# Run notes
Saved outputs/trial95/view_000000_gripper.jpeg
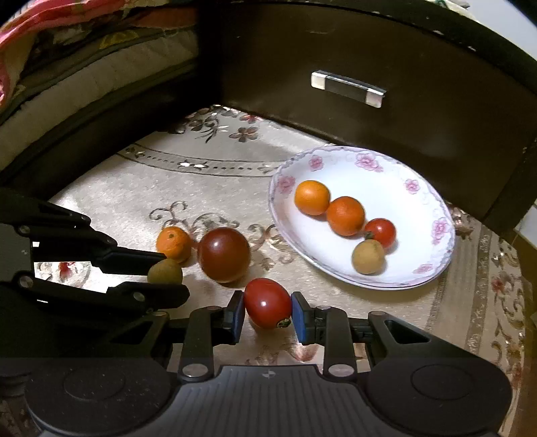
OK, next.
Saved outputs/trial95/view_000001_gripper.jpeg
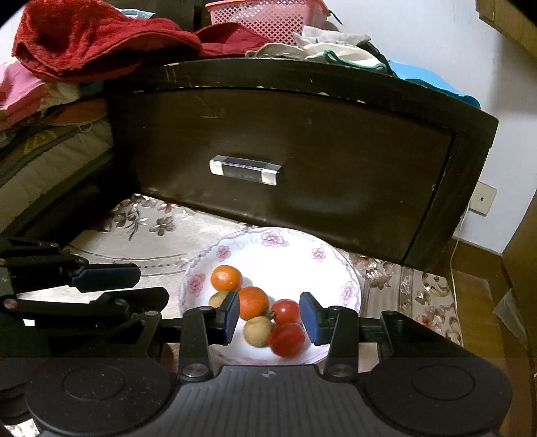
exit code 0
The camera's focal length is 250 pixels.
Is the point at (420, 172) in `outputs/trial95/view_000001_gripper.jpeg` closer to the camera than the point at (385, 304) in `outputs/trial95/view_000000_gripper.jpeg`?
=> No.
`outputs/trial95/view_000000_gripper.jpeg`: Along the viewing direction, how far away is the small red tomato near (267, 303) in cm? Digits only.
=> 13.1
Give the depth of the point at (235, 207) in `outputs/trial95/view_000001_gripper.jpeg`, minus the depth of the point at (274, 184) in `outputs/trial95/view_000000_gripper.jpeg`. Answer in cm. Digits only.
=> 13.2
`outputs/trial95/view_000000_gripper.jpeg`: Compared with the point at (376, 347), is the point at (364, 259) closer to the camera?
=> No.
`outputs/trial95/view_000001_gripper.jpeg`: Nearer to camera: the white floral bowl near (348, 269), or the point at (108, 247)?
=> white floral bowl near (348, 269)
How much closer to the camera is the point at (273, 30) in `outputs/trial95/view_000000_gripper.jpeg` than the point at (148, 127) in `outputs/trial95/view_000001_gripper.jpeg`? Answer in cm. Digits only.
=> 7.5
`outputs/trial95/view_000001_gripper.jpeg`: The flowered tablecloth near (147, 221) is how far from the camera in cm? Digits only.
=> 36.4
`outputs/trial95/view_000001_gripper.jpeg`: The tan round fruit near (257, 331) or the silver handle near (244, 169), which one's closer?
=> tan round fruit
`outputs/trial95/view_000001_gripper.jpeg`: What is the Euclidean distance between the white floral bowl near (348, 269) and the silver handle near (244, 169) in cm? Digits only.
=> 16.5
